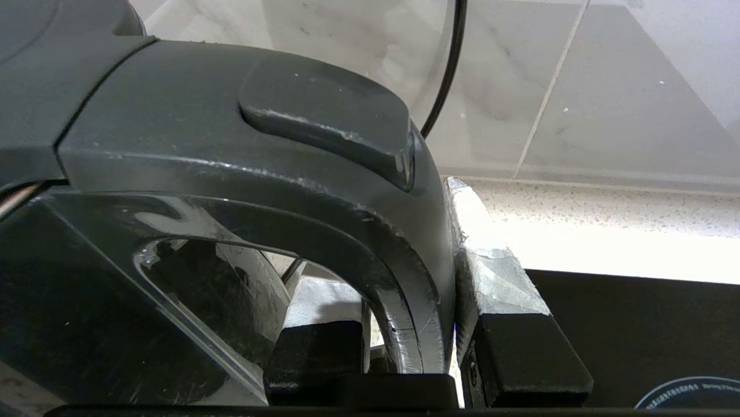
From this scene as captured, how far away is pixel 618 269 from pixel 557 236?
0.059 m

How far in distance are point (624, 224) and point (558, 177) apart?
0.283 ft

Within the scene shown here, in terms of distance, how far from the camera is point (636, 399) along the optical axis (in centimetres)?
27.4

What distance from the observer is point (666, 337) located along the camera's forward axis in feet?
1.000

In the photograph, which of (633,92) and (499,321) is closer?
(499,321)

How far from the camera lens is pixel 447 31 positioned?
26.4cm

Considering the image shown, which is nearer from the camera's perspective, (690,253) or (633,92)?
(633,92)

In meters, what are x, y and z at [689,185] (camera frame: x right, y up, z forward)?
(0.298, 0.022, 0.351)

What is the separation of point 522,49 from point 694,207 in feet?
0.818

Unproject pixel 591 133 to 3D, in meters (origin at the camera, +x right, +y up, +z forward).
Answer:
(0.186, 0.063, 0.317)

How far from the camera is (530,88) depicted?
0.957ft

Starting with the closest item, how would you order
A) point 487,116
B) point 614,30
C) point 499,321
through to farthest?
point 499,321 < point 614,30 < point 487,116

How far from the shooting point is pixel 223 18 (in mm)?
268

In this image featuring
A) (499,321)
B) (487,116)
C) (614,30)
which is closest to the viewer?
(499,321)

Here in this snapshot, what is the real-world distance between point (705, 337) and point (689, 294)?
39mm

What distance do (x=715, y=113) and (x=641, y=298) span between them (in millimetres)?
160

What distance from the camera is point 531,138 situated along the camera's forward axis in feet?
1.070

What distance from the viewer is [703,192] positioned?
357 mm

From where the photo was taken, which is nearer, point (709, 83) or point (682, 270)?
point (709, 83)

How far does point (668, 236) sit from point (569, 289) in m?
0.126

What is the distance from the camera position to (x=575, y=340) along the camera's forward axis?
30.3cm

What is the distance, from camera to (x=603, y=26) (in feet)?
0.839

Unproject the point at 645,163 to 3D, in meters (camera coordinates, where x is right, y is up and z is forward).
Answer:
(0.246, 0.040, 0.337)
